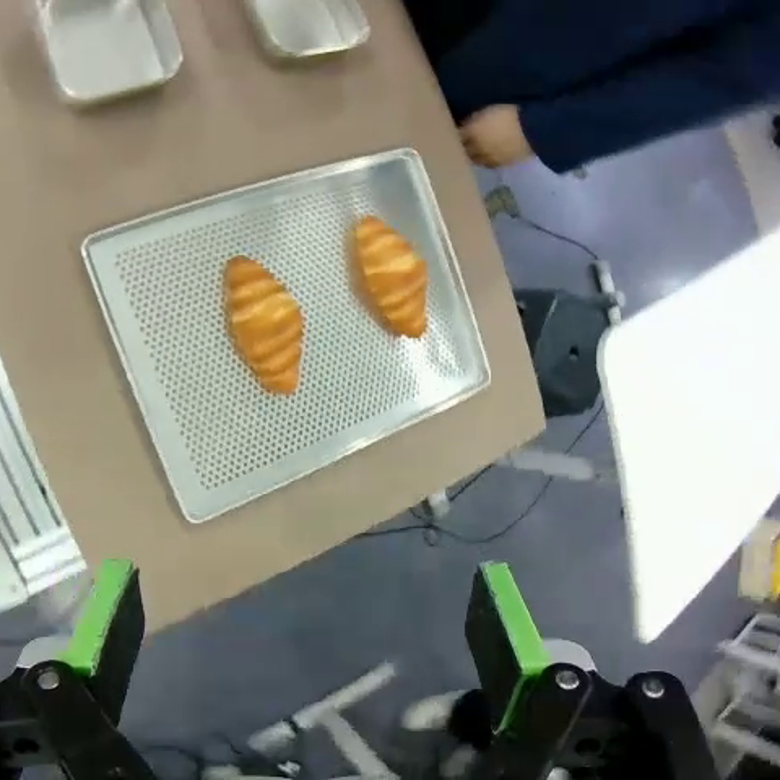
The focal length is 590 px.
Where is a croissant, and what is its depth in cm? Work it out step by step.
Position in the image: (264, 316)
Edge pixels: (254, 261), (278, 392)
Apparent size = sqrt((278 - 254)^2 + (392 - 261)^2) = 133 px
Real size: about 13.4 cm
Distance from the camera = focal length * real size / apparent size = 590 * 13.4 / 133 = 59.4 cm
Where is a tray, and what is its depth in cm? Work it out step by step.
Position in the image: (231, 439)
Edge pixels: (245, 188), (341, 458)
Apparent size = sqrt((341 - 245)^2 + (458 - 188)^2) = 287 px
Real size: about 31.0 cm
Distance from the camera = focal length * real size / apparent size = 590 * 31.0 / 287 = 63.7 cm
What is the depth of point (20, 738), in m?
0.079
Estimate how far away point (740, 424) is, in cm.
99.1
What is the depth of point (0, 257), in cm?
50.7
